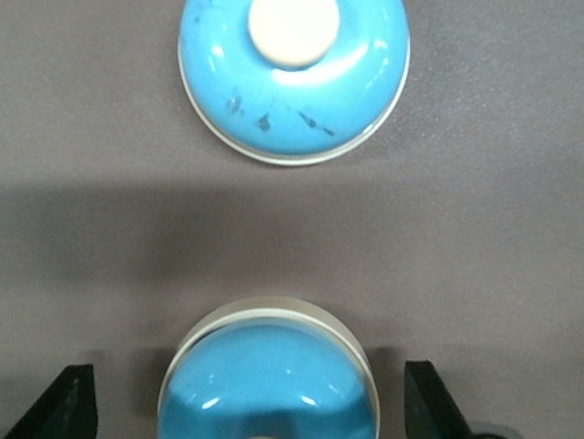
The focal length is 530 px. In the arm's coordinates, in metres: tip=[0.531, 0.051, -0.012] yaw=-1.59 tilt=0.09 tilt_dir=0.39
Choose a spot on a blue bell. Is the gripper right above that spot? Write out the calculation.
Blue bell: pixel (266, 412)
Where the gripper would land: (249, 372)
Error right in the image ≈ 0.008 m
Error up in the image ≈ 0.008 m (as if seen from straight overhead; perspective puts the point's pixel below the landing spot)
Image right, in the arm's axes = (cos(yaw), sin(yaw)) = (cos(-1.59), sin(-1.59)) = (-0.019, -1.000)
Image up, in the arm's axes = (-sin(yaw), cos(yaw)) = (1.000, -0.019)
Move = error right * image right + error up * image up = 0.008 * (-0.019, -1.000) + 0.008 * (1.000, -0.019) = (0.008, -0.008) m
Goal = tip + move = (0.531, 0.051) + (0.008, -0.008) = (0.539, 0.043) m
Length of the move = sqrt(0.008^2 + (-0.008)^2) = 0.011 m
Lined up (within 0.02 m)? 0.011 < 0.02, so yes
